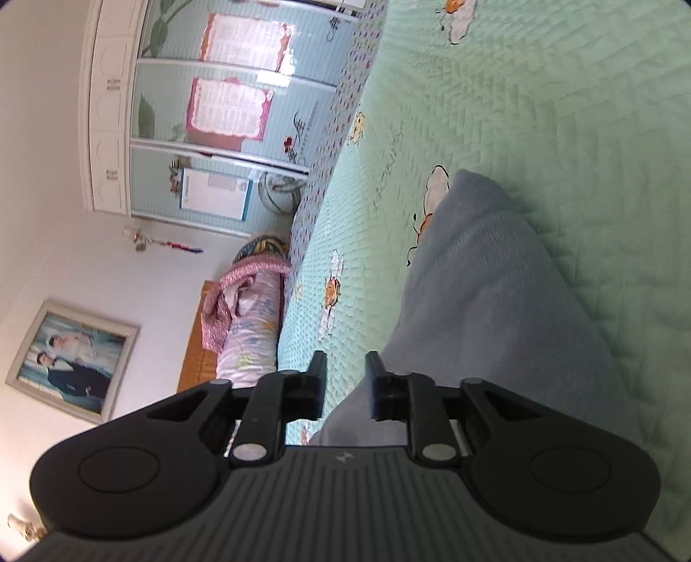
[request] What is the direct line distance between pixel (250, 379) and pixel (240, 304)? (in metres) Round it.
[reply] 0.40 metres
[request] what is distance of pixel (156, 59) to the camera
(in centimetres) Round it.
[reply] Depth: 164 centimetres.
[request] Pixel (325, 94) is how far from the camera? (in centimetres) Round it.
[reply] 206 centimetres.
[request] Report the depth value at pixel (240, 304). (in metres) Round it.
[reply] I'd say 1.47 metres.
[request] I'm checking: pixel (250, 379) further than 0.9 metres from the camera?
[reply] yep
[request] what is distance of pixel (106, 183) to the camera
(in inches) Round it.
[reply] Somewhere near 87 inches.
